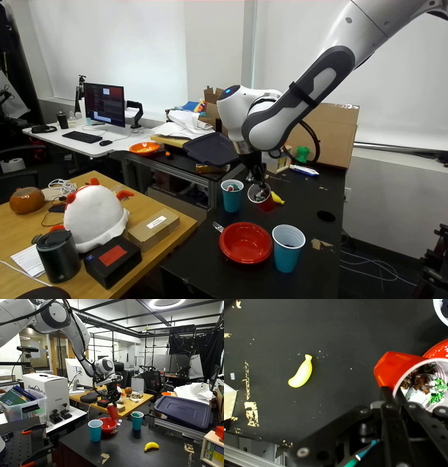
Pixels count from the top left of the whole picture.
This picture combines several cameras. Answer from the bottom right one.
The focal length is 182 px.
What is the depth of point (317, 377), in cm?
45.1
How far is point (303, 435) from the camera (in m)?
0.494
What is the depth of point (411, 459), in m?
0.073
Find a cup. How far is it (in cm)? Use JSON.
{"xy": [392, 365], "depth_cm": 19.3}
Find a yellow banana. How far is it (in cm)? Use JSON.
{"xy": [302, 374], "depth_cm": 43.7}
